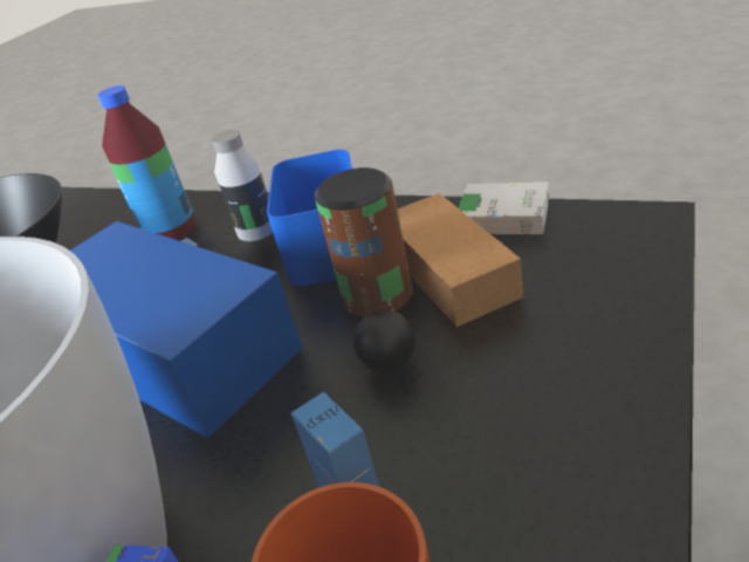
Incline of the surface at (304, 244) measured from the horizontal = 90°
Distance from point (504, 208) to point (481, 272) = 137 millimetres
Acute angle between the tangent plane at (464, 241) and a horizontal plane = 0°
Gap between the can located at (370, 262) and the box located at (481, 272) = 7 millimetres
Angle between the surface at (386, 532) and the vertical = 1°
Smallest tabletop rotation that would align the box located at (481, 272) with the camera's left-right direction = 66°
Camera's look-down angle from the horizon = 35°
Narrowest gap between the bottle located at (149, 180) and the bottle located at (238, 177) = 64 millimetres
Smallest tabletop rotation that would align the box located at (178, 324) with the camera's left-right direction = 37°
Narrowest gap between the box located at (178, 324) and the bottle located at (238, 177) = 110 millimetres
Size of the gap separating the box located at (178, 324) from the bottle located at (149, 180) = 89 millimetres
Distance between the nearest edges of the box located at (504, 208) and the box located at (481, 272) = 5 millimetres
